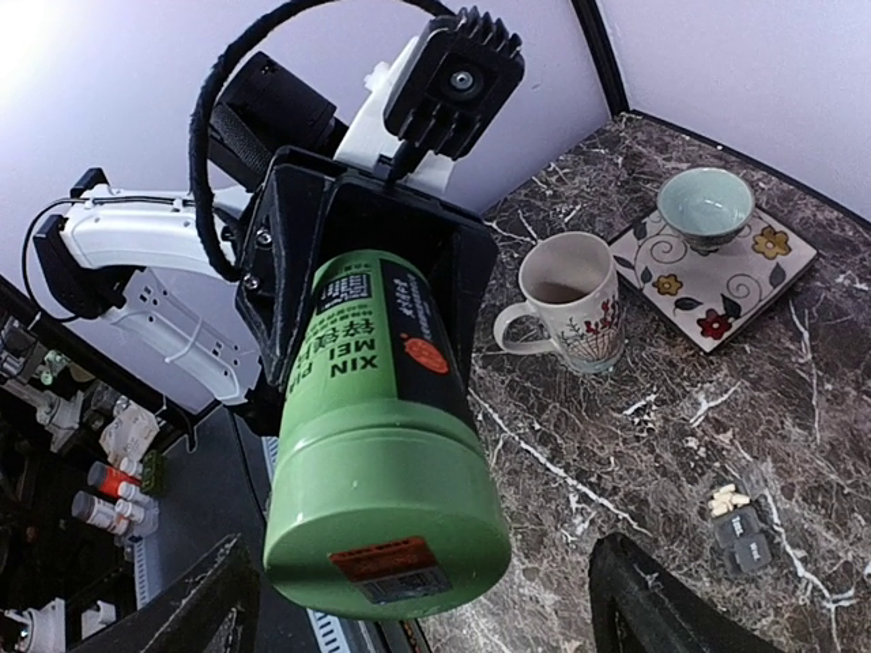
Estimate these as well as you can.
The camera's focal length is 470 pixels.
Pushing it toward the image centre, which direction does the white patterned mug at x=569, y=271 go: right or left?
=> left
If the camera's near clipping plane were pushed steadily outward, which of the bottle at x=388, y=529 or the white patterned mug at x=569, y=271 would get clipped first?
=> the bottle
To line up the gripper with the white patterned mug at x=569, y=271, which way, left or right, should the gripper be moved in the camera's view?
=> right
If the camera may only move in a straight line, which of the bottle at x=388, y=529 or the white patterned mug at x=569, y=271 is the longer trip to bump?
=> the white patterned mug
